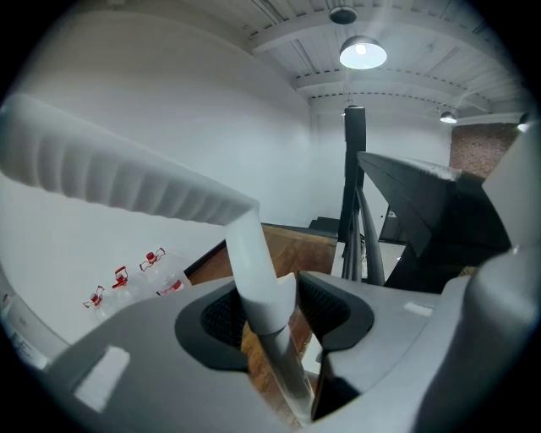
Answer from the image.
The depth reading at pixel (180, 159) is 96 cm.
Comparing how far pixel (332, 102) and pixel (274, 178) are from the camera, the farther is pixel (332, 102).
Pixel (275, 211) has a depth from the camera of 257 cm.
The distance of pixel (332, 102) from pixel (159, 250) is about 612 cm.
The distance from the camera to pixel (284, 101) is 230 cm.
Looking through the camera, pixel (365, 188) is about 446 cm away.
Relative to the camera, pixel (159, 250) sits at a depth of 80 cm.
